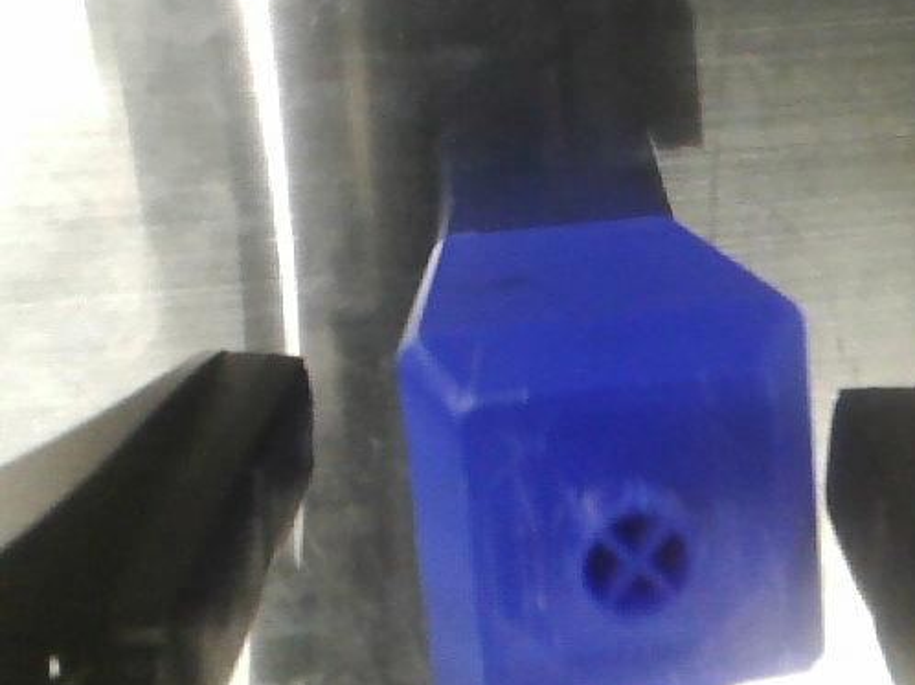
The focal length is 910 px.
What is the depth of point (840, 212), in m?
0.16
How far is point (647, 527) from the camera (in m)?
0.09
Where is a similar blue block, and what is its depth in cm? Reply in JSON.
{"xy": [607, 384], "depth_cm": 8.8}
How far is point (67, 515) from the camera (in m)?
0.08
